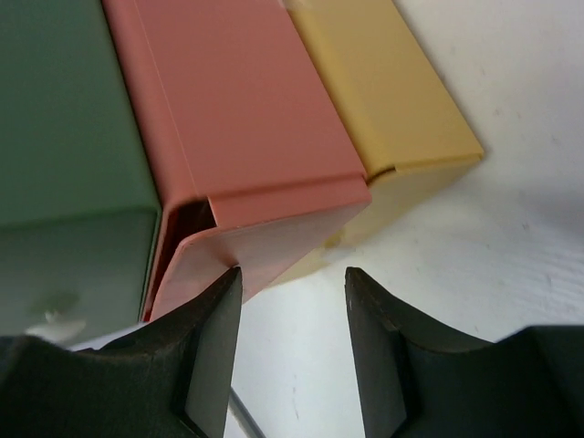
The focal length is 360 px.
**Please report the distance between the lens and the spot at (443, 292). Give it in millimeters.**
206 mm

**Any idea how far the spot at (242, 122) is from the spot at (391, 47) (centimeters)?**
9.6 cm

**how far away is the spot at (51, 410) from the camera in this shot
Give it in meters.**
0.039 m

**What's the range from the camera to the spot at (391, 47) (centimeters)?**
16.3 cm

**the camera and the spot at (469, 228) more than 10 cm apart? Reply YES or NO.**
YES

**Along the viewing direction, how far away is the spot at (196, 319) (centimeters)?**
9.1 cm

